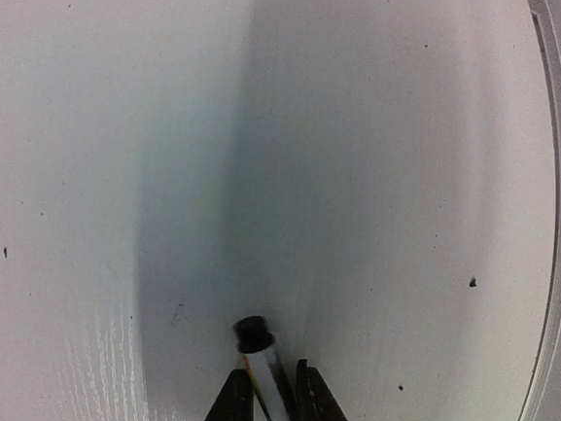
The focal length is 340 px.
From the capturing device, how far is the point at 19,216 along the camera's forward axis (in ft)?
0.294

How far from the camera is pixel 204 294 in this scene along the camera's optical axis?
0.092m

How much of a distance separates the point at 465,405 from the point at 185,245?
115mm

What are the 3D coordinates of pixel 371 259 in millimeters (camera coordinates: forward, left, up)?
(95, -27, -14)

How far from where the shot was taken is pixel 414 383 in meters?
0.096

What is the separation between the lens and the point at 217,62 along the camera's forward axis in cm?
9.3

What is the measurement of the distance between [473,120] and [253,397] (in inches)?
4.44

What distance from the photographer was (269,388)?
8.8 cm

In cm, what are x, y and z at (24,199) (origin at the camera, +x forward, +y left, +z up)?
(9.0, 8.6, 0.4)

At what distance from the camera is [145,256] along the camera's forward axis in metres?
0.092

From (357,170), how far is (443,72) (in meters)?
0.048

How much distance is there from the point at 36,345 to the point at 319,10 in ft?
0.491

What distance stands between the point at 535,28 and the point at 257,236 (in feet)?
0.473

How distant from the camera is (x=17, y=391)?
8.9cm

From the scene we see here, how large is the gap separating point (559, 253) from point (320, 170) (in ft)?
0.336

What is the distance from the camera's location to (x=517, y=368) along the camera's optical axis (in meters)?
0.099

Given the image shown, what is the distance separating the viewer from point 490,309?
0.098 metres

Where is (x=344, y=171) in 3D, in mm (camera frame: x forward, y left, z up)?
(95, -18, 11)
